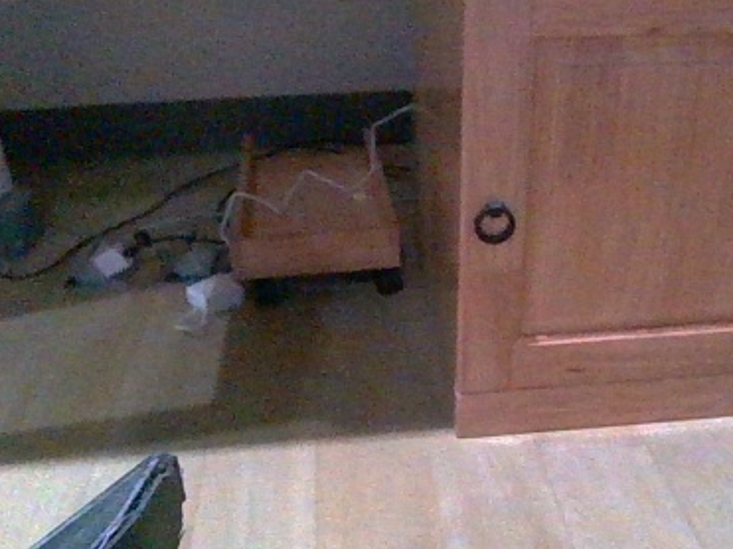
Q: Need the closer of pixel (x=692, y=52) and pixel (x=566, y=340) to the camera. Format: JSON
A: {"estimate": "pixel (x=692, y=52)"}
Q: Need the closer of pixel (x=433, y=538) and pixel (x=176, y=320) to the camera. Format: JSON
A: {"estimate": "pixel (x=433, y=538)"}
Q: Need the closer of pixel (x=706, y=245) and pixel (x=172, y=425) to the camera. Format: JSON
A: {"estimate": "pixel (x=706, y=245)"}
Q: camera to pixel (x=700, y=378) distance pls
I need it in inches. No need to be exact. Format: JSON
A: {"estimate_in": 35}
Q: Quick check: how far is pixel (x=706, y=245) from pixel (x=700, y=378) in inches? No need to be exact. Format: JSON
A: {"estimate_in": 7}
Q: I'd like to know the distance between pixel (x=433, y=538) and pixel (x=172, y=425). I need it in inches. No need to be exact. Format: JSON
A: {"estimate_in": 15}
